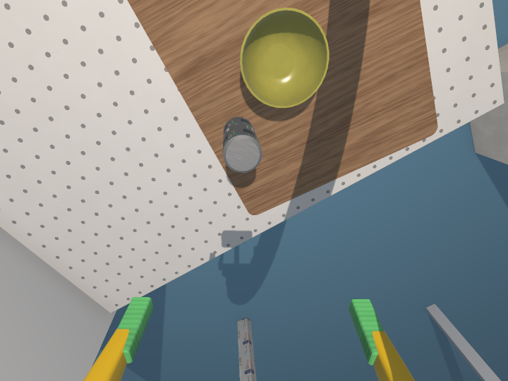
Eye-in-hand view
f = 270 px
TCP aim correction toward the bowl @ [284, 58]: right 0.050 metres, up 0.089 metres
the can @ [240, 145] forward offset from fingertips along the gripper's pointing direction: 0.252 metres
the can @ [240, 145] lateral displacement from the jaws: left 0.016 metres
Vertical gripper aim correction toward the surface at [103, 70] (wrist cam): up
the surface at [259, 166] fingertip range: 0.399 metres
